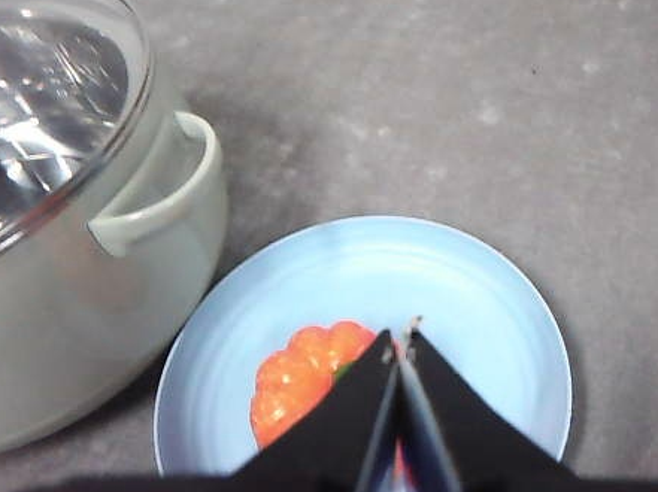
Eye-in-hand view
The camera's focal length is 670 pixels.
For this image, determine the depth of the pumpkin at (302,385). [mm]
about 299 mm
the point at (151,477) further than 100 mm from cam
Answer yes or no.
no
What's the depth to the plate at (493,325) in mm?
about 357 mm
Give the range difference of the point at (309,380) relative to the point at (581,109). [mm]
about -149 mm
